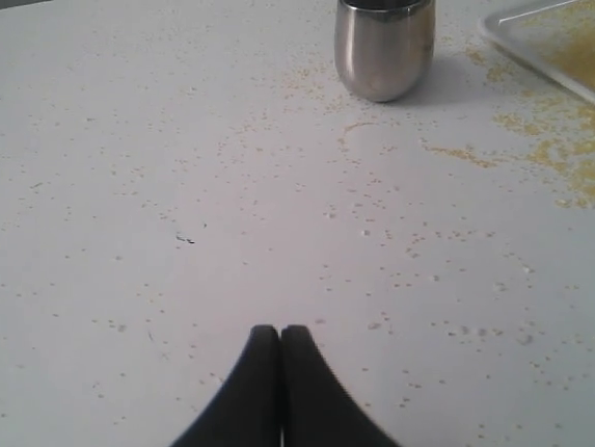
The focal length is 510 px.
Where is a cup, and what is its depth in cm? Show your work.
Location: (384, 36)
Opposite edges: (334, 50), (433, 50)
Span in the image = 433 - 334 = 99 px
Real span ~ 7.1 cm
Depth = focal length * real span / span in the image = 510 * 7.1 / 99 = 36.6 cm
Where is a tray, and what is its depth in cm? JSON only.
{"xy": [556, 36], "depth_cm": 43.1}
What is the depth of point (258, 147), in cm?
38.4
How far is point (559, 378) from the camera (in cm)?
23.6
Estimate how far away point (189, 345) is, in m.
0.27
